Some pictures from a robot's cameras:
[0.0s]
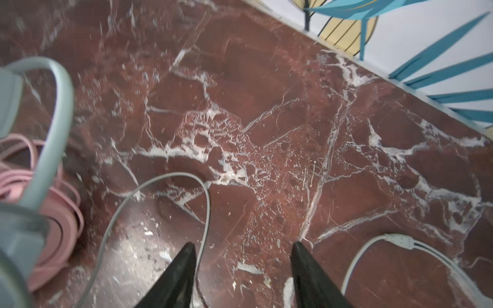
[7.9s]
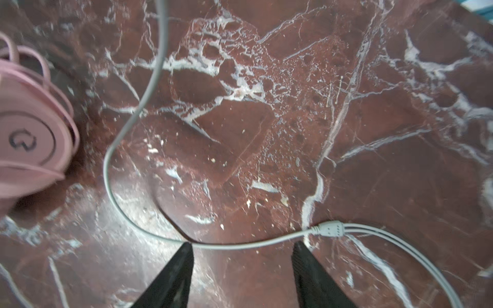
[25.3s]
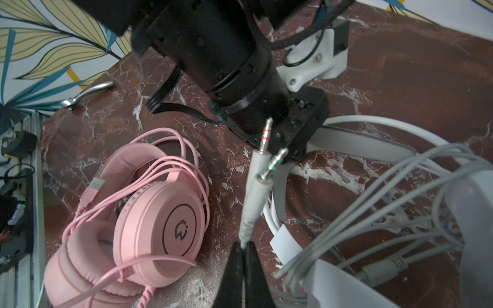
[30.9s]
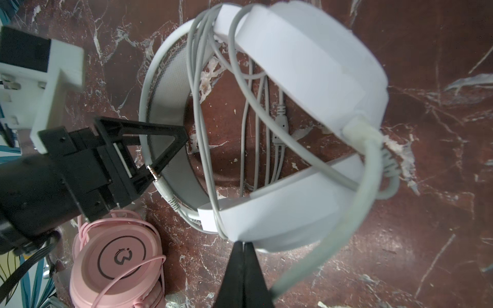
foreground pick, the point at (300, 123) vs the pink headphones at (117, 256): the point at (300, 123)
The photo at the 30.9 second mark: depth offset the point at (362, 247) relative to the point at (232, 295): 95mm
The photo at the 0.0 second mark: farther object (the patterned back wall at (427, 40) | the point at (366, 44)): the point at (366, 44)
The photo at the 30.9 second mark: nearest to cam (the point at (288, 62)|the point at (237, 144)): the point at (288, 62)
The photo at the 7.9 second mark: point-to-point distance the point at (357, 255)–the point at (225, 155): 186mm
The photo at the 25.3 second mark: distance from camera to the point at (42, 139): 443mm
